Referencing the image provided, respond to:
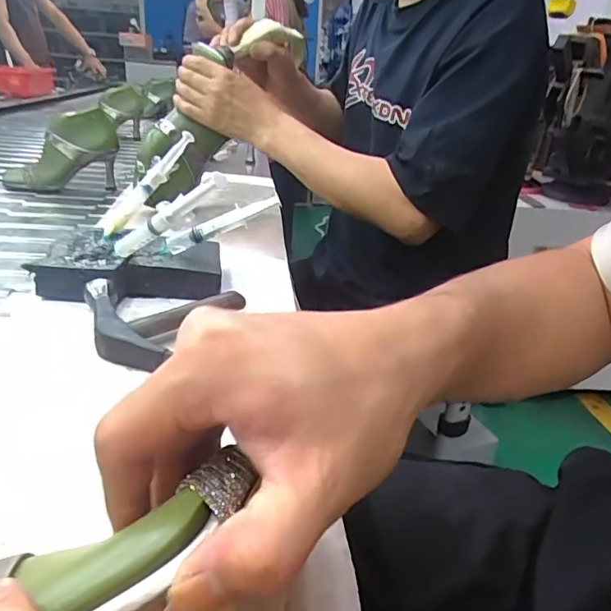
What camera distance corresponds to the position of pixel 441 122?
2.112 ft

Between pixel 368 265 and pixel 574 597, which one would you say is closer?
pixel 574 597

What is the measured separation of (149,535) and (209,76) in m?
0.671

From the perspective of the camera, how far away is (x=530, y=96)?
66.2 centimetres

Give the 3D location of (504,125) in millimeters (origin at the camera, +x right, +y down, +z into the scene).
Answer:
(248, -224, 645)

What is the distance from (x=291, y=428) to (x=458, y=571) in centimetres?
28.6

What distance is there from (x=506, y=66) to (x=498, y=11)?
6.7cm

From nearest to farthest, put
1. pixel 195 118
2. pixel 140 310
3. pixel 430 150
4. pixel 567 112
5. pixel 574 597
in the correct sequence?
pixel 574 597 → pixel 140 310 → pixel 430 150 → pixel 195 118 → pixel 567 112

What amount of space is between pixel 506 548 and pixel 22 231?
0.811 m

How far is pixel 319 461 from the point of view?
17.1 centimetres

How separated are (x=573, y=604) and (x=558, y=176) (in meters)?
1.497

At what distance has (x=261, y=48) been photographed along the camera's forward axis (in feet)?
2.487

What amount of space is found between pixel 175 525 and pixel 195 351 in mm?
60

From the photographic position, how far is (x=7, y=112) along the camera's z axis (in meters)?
2.075

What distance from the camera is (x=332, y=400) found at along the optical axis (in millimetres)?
179

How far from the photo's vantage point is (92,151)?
41.22 inches

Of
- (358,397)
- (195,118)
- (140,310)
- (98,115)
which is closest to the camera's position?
(358,397)

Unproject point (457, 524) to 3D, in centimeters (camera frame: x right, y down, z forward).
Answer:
(11.7, 16.8, 39.3)

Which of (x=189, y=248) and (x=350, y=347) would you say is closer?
(x=350, y=347)

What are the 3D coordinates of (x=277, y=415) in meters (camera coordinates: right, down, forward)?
(-0.009, 0.036, 0.172)

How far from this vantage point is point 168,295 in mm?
515

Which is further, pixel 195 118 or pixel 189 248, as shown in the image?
pixel 195 118

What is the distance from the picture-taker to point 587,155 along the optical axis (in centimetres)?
142.3
